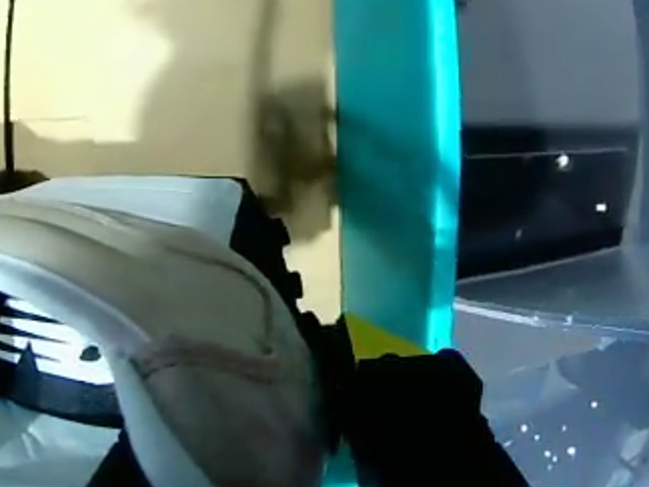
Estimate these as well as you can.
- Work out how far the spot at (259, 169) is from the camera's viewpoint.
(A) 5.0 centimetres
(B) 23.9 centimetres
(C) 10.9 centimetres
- (B) 23.9 centimetres
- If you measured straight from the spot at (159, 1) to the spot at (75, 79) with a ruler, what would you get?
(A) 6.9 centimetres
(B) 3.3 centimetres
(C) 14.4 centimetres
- (A) 6.9 centimetres
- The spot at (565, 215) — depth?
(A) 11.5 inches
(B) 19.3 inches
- (A) 11.5 inches
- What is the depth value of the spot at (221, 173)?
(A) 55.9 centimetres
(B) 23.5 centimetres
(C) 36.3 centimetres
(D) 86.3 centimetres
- (B) 23.5 centimetres
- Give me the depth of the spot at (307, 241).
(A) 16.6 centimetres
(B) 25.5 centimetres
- (B) 25.5 centimetres
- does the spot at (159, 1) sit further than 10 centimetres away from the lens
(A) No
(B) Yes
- (B) Yes
